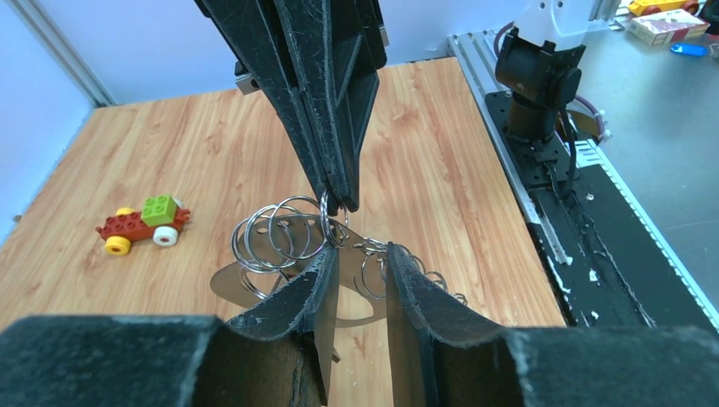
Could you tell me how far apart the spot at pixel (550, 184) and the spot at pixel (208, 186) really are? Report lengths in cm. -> It's about 47.3 centimetres.
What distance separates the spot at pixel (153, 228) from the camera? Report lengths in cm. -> Estimated at 46.6 centimetres.
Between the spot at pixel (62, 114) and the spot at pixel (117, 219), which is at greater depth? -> The spot at pixel (62, 114), it's more distant.
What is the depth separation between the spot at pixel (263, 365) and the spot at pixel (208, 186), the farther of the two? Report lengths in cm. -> Approximately 49.5 centimetres.
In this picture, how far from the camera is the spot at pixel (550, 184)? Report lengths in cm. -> About 46.2 centimetres.
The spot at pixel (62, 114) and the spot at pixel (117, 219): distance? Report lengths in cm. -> About 35.8 centimetres apart.
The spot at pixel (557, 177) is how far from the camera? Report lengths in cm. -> Its depth is about 46.2 centimetres.
